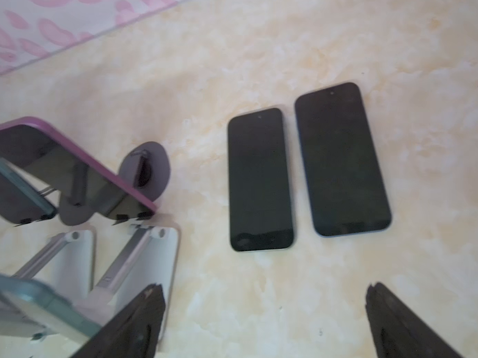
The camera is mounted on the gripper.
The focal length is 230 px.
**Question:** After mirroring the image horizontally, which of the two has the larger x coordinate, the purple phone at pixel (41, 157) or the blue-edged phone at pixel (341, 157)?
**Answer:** the purple phone

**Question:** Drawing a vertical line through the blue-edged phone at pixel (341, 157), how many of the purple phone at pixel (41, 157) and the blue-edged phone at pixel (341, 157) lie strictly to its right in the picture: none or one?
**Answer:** none

